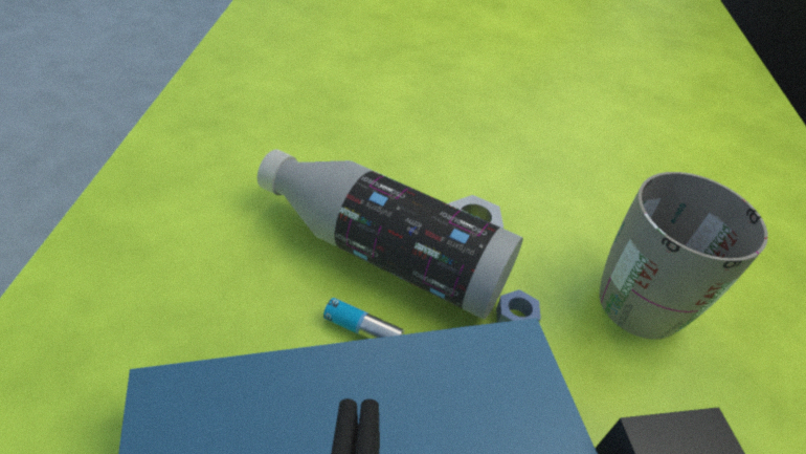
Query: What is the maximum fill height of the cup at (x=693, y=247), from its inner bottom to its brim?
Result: 8 centimetres
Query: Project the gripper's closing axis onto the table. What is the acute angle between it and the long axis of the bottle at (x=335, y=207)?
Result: 28°
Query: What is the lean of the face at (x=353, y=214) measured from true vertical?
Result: 40°
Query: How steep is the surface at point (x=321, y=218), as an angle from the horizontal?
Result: 74°
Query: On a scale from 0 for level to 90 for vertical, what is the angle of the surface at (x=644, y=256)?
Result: 89°
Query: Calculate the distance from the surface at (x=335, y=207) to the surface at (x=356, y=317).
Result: 7 centimetres
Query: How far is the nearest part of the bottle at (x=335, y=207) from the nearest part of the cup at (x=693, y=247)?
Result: 6 centimetres
